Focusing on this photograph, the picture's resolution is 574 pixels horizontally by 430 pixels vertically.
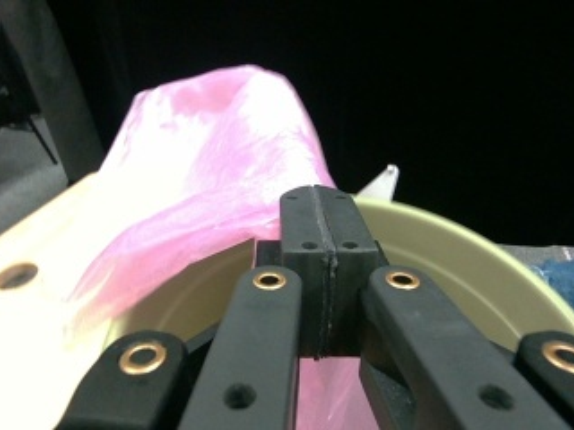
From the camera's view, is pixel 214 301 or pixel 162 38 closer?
pixel 214 301

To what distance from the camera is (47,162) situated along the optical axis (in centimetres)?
203.8

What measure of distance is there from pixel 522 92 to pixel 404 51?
33.0cm

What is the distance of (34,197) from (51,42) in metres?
0.78

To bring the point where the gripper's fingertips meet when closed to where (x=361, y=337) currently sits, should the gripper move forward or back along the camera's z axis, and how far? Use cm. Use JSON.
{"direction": "back", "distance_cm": 2.9}

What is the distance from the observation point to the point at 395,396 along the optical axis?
0.222 ft

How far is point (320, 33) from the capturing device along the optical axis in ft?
3.37

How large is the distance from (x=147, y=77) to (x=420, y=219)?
1280 millimetres

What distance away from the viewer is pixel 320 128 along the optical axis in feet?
3.89

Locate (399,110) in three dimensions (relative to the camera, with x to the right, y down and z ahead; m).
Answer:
(0.317, -0.297, 1.104)

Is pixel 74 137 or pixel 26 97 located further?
pixel 26 97

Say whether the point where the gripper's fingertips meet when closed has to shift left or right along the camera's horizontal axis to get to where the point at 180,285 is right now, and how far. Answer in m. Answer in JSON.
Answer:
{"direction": "left", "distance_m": 0.070}

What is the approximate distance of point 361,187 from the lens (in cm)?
127.9

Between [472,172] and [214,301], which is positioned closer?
[214,301]

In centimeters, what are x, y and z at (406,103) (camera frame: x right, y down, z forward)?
(33.3, -31.3, 108.9)

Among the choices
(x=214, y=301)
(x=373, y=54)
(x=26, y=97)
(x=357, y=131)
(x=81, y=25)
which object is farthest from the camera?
(x=26, y=97)

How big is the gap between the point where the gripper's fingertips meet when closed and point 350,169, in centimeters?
116.4

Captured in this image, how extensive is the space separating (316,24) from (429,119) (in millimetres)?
408

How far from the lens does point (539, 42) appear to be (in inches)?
37.26

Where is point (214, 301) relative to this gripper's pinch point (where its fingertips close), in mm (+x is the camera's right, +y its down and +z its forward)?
(-54, 53, 134)

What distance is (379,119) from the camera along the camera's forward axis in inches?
44.53

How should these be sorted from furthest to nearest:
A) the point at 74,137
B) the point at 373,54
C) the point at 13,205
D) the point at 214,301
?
the point at 13,205 > the point at 74,137 > the point at 373,54 > the point at 214,301

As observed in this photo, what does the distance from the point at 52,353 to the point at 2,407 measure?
58 millimetres

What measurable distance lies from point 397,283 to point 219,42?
46.93 inches

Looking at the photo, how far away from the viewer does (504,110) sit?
1057 mm

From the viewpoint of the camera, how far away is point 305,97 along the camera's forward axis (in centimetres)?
114.2

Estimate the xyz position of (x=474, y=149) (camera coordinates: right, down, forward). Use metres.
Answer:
(0.546, -0.191, 1.137)
